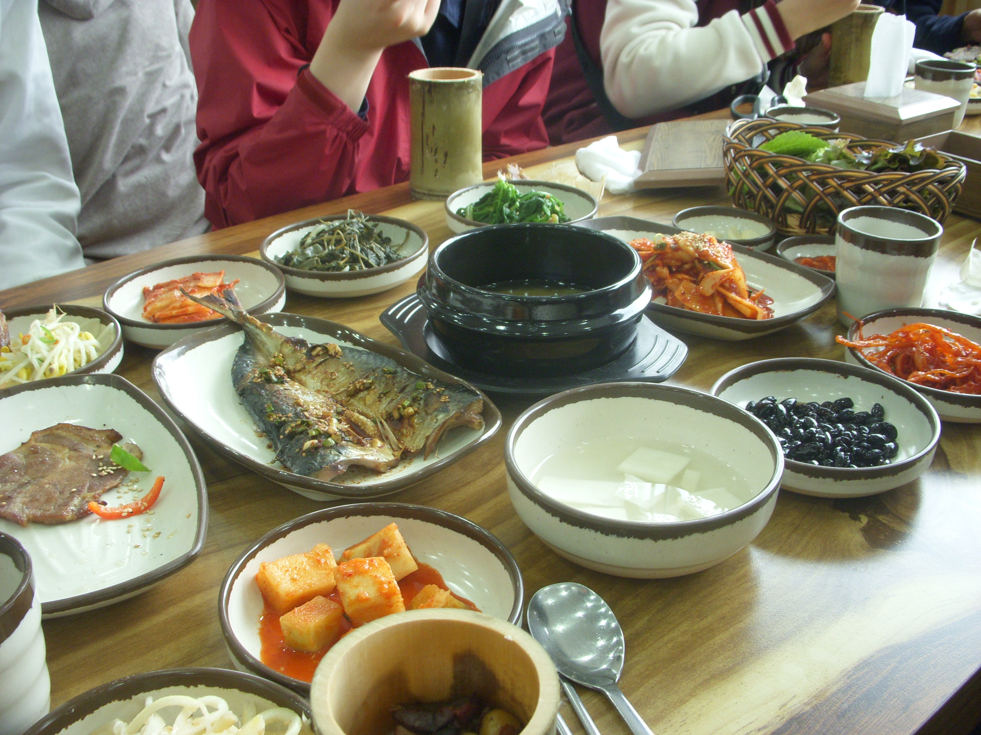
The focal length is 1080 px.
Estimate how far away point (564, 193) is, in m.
1.003
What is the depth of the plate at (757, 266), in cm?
88.6
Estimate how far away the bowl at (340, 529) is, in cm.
52.1
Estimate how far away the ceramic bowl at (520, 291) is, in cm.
77.6
